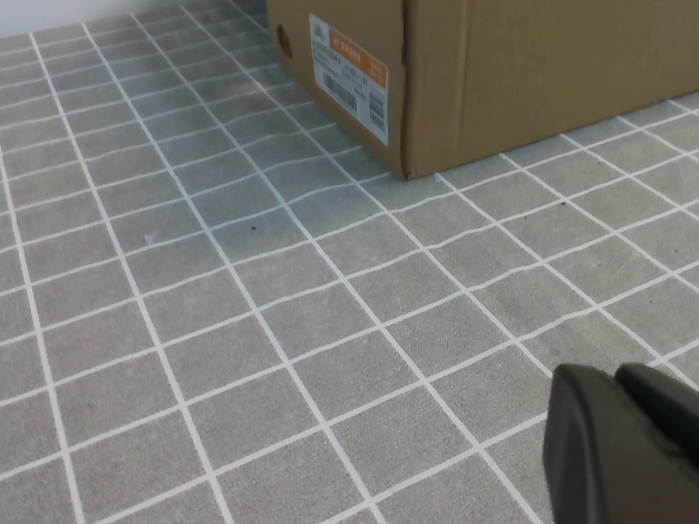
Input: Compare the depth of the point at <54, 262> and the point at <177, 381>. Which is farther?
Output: The point at <54, 262>.
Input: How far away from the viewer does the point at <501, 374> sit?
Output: Approx. 30.9 centimeters.
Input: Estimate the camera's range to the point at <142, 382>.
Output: Approx. 31.6 centimeters.
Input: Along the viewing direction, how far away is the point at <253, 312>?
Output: Approx. 35.0 centimeters.
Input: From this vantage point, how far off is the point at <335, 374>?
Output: Approx. 31.4 centimeters.
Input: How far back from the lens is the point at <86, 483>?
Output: Approx. 27.5 centimeters.
